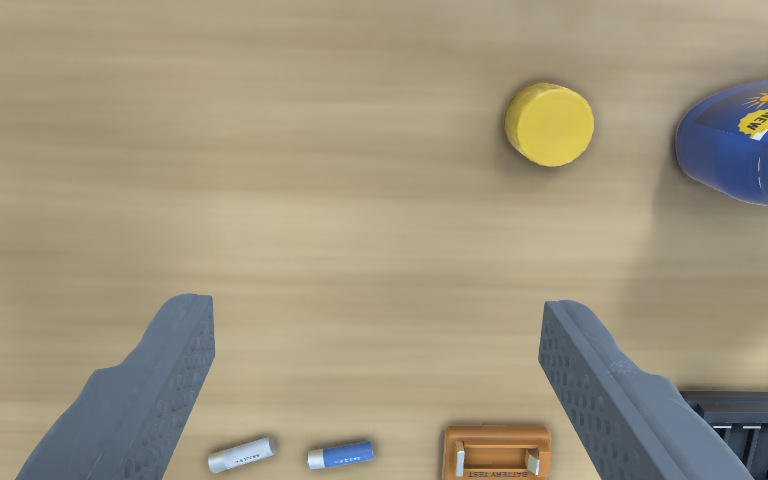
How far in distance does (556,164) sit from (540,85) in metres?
0.052

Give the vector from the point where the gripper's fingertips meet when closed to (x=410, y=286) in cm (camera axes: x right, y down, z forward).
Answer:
(2.0, 1.1, 31.3)

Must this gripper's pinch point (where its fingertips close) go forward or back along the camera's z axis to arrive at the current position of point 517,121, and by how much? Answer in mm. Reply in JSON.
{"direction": "forward", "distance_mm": 245}

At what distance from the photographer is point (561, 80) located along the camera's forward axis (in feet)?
1.440

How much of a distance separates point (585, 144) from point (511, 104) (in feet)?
0.180

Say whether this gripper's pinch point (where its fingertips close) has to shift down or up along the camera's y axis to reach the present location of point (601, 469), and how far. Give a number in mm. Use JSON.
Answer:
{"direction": "down", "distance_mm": 21}

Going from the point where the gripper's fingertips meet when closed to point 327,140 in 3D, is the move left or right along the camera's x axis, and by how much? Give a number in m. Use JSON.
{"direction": "left", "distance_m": 0.036}

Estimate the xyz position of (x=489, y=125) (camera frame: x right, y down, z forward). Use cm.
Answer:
(7.0, -7.6, 44.6)

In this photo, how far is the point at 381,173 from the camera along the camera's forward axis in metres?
0.454

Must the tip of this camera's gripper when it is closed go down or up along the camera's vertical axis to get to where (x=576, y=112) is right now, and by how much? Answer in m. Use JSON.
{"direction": "up", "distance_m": 0.100}

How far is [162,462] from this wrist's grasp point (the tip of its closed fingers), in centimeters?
6.2

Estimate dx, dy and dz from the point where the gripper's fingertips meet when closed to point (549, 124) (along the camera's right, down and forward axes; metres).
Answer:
(0.103, -0.093, 0.245)

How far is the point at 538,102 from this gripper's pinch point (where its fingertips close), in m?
0.280

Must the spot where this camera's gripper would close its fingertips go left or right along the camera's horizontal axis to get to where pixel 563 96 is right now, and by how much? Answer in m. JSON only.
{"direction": "right", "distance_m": 0.110}

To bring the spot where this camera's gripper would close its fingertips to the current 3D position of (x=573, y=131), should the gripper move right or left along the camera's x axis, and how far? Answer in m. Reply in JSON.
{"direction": "right", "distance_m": 0.118}

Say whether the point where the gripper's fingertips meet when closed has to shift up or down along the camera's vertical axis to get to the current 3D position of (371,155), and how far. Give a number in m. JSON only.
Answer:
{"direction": "up", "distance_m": 0.079}

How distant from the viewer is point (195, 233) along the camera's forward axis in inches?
18.18

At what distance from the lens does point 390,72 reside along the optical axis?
434 millimetres

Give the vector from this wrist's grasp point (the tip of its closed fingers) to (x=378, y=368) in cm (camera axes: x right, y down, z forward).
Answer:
(-0.3, 7.4, 33.2)

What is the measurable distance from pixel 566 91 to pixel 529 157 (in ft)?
0.148
